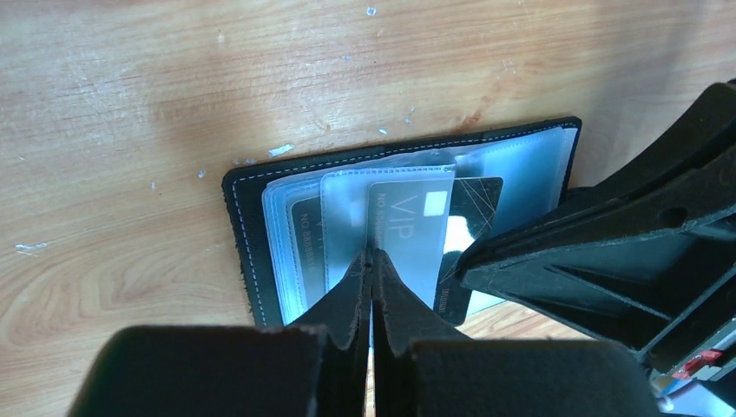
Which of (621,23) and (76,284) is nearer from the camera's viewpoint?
(76,284)

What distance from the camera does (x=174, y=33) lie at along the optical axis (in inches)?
4.02

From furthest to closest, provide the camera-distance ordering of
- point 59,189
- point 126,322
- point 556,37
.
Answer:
point 556,37 → point 126,322 → point 59,189

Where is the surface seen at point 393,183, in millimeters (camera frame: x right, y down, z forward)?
(7, -11, 142)

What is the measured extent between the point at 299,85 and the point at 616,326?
0.161 m

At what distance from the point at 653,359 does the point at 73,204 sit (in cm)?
21.6

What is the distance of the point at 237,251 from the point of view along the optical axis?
0.454 feet

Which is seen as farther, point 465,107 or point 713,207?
point 465,107

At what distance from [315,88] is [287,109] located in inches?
0.46

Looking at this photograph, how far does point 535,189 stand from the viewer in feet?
0.588

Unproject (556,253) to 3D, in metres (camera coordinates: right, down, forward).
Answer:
(0.072, 0.016, 0.149)

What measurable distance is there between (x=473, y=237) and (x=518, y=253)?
0.069 feet

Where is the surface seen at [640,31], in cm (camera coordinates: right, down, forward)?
(12.2, -8.3, 17.0)

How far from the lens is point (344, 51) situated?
0.401 ft

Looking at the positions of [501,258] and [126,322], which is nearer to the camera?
[126,322]

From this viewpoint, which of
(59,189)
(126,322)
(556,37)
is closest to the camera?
(59,189)

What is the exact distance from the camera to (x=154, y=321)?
0.450 feet

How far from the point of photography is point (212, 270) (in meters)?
0.138

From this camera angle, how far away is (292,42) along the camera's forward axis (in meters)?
0.115

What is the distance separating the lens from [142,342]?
0.104 ft

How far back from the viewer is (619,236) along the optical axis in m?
0.135

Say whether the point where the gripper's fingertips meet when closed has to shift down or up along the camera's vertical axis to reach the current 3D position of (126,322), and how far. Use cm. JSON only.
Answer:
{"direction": "down", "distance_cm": 2.2}

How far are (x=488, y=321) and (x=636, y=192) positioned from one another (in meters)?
0.113

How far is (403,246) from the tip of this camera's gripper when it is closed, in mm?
15

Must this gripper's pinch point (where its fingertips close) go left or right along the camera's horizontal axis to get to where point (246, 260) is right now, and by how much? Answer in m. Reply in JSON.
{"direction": "left", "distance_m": 0.045}

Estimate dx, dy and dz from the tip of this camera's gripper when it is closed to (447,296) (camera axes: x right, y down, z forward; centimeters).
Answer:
(3.6, 2.2, 2.7)

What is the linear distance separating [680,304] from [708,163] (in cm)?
5.2
